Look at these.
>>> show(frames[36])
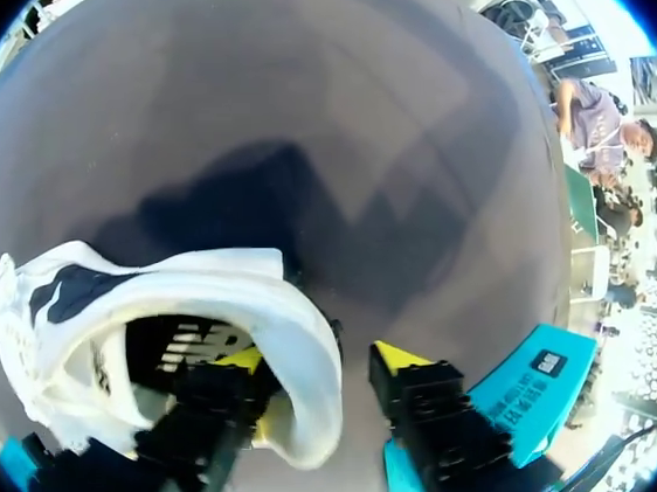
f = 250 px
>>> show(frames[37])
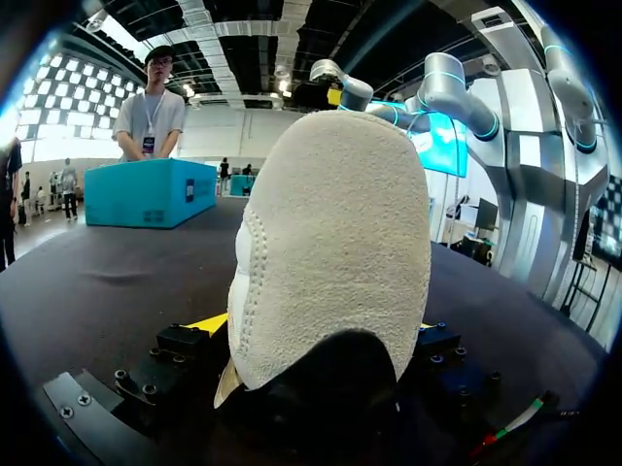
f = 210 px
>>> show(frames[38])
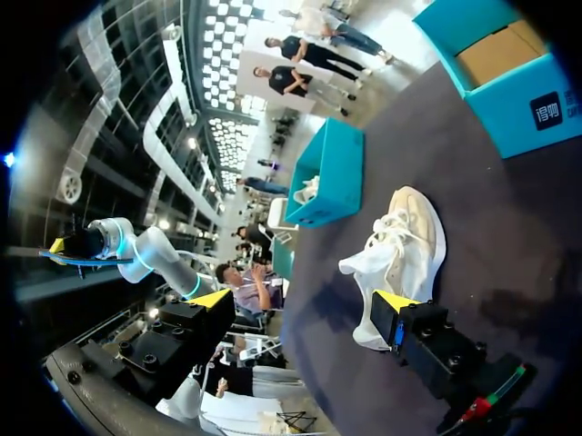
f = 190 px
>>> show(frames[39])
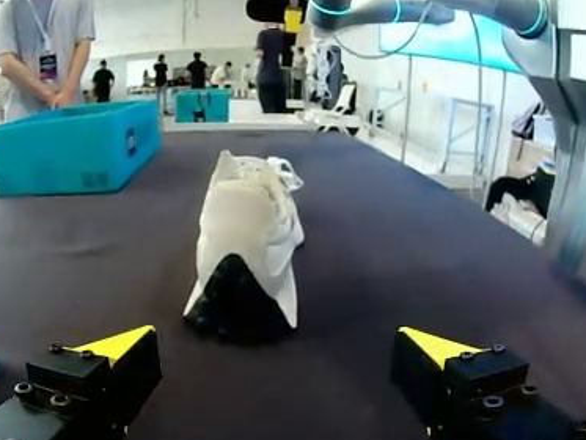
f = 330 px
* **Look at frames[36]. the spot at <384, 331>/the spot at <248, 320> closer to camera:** the spot at <248, 320>
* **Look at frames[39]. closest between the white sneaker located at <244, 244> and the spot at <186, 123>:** the white sneaker located at <244, 244>
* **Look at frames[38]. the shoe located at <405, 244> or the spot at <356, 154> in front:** the shoe located at <405, 244>
